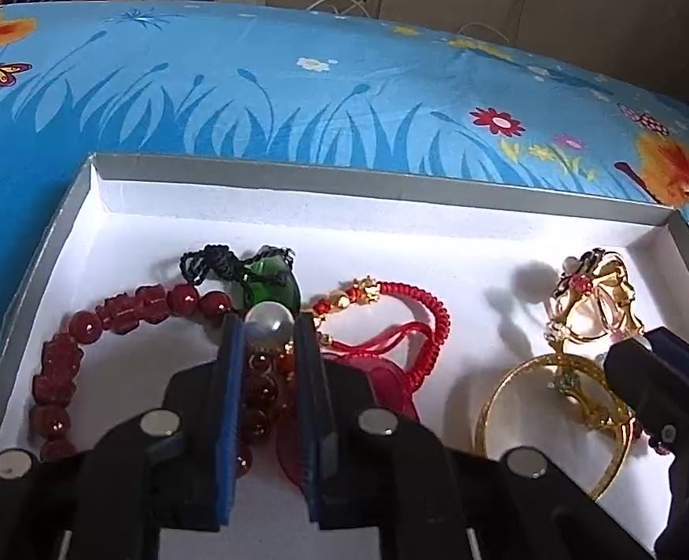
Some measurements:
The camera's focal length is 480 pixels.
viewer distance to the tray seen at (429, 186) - 190 mm
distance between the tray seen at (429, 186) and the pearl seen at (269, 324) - 98 mm
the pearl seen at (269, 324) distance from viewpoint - 124 mm
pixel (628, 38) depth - 618 mm
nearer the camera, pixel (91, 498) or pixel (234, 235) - pixel (91, 498)
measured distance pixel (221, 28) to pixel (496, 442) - 308 mm
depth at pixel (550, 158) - 283 mm
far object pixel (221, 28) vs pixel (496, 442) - pixel (221, 28)
